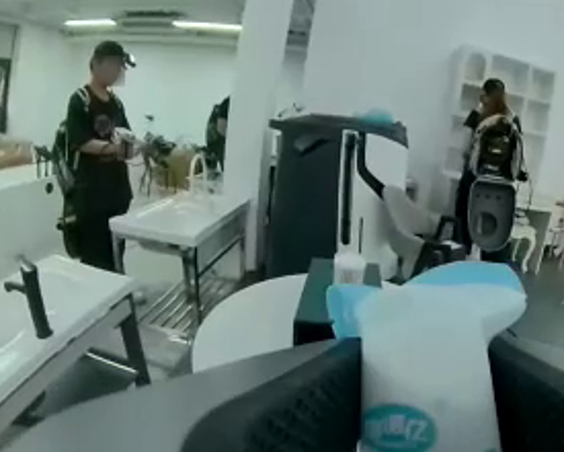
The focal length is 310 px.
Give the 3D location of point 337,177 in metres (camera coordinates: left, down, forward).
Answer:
(-0.262, -0.236, 1.526)

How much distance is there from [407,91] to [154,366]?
2824mm

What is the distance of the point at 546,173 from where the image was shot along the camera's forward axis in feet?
7.597

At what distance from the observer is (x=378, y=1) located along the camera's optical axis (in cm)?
240.4

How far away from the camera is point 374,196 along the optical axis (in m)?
1.516

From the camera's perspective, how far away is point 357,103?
2699mm

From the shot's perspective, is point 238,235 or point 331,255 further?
point 238,235

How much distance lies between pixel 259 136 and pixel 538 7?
302.9 centimetres

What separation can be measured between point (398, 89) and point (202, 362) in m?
2.753

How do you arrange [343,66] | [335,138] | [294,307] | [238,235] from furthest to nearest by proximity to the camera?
[343,66] → [238,235] → [335,138] → [294,307]

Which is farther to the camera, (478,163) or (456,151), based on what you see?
(456,151)

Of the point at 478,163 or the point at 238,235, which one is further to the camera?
the point at 238,235

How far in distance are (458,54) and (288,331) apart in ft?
9.398

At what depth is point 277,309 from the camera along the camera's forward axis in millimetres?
677

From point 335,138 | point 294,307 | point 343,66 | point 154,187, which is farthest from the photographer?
point 154,187

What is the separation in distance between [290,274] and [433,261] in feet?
2.516

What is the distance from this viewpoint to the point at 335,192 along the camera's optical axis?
5.075 feet

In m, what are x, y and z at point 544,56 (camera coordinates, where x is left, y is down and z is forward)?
(-2.455, -1.723, 2.029)

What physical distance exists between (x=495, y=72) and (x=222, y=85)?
4.906 meters

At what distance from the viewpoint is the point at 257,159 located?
2099mm

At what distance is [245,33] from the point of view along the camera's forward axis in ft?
6.311

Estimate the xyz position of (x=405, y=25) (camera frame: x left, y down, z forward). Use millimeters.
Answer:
(-996, -1873, 2387)

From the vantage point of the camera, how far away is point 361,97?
267.4 cm
